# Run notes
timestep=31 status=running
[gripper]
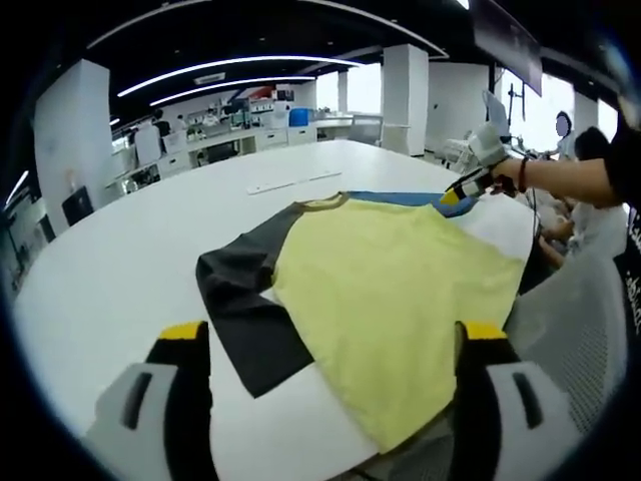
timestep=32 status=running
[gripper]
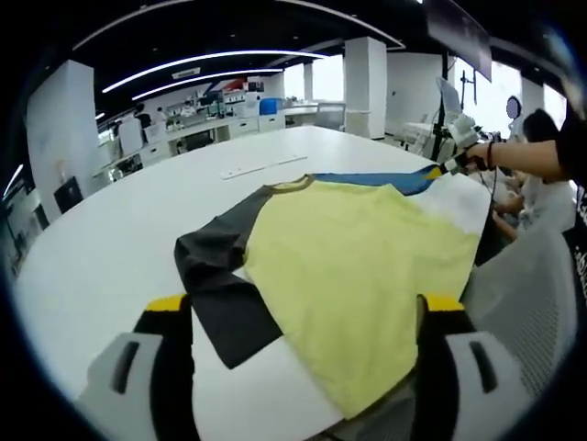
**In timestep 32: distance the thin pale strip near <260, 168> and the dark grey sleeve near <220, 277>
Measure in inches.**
I'd say 16.5 inches.

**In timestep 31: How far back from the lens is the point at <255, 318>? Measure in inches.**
8.7 inches or so.

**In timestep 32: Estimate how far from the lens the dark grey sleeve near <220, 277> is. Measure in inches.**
The camera is 9.1 inches from the dark grey sleeve near <220, 277>.

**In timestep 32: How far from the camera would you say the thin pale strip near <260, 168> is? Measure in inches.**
Somewhere near 22.8 inches.

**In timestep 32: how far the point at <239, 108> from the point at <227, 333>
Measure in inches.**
Looks like 110.0 inches.

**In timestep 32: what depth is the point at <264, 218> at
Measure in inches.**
Estimated at 13.8 inches.

